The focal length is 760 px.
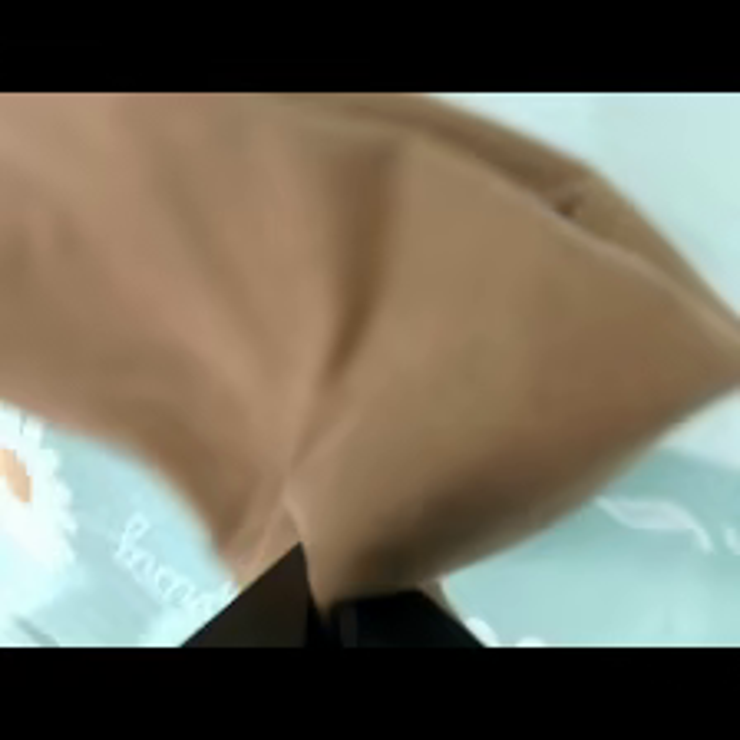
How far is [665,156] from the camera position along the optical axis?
0.527 feet

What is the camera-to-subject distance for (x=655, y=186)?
6.50 inches
